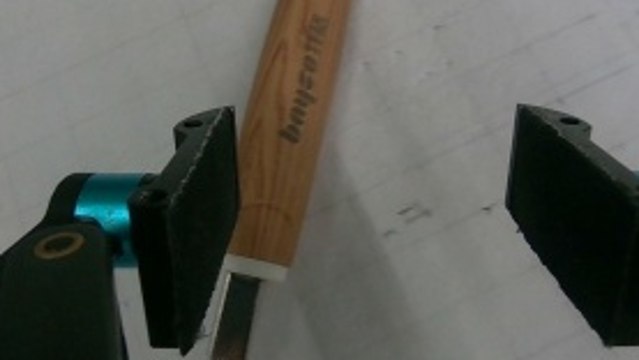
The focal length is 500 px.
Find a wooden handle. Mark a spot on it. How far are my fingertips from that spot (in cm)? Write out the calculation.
Where the fingertips would meet: pixel (361, 151), depth ~ 11.2 cm
Wooden handle: pixel (291, 95), depth ~ 13.4 cm
Forward = object depth - fingertip depth = 13.4 - 11.2 = 2.2 cm
Right of the fingertips ~ -1.7 cm
Down from the fingertips ~ -1.3 cm
Straight-line distance = sqrt(forward**2 + right**2 + down**2) = sqrt(2.2**2 + (-1.7)**2 + (-1.3)**2) = 3.1 cm
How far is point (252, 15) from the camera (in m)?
0.166
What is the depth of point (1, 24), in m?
0.174
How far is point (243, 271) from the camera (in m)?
0.122
